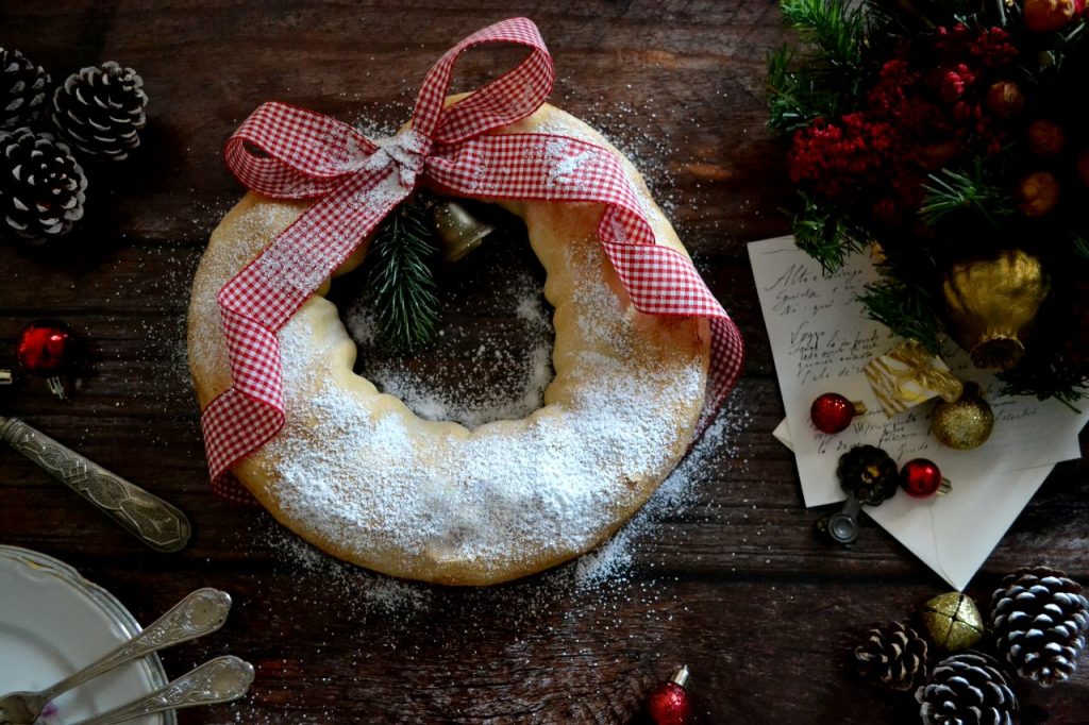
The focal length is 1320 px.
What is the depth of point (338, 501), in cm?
69.4
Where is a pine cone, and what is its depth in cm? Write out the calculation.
Position in the image: (101, 110)
Edge pixels: (93, 66), (110, 157)
Apparent span = √((110 − 93)² + (157 − 66)²) = 93 px
Physical span ≈ 5.3 cm
Distance from the camera = focal length × physical span / apparent span = 1320 × 5.3 / 93 = 75.2 cm
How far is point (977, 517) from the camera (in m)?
0.738
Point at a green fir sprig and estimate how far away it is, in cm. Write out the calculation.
Position in the image: (404, 276)
Edge pixels: (404, 201), (405, 352)
Apparent span = √((405 − 404)² + (352 − 201)²) = 151 px
Physical span ≈ 8.2 cm
Distance from the camera = focal length × physical span / apparent span = 1320 × 8.2 / 151 = 71.7 cm
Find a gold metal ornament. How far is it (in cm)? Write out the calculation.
Position in the image: (994, 306)
Edge pixels: (979, 367), (1008, 250)
Apparent span = √((1008 − 979)² + (367 − 250)²) = 121 px
Physical span ≈ 6.0 cm
Distance from the camera = focal length × physical span / apparent span = 1320 × 6.0 / 121 = 65.5 cm
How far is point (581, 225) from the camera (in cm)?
71.1
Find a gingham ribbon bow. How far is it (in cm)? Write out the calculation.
Position in the image: (384, 183)
Edge pixels: (223, 287), (624, 174)
Apparent span = √((624 − 223)² + (287 − 174)²) = 417 px
Physical span ≈ 22.1 cm
Distance from the camera = focal length × physical span / apparent span = 1320 × 22.1 / 417 = 70.0 cm
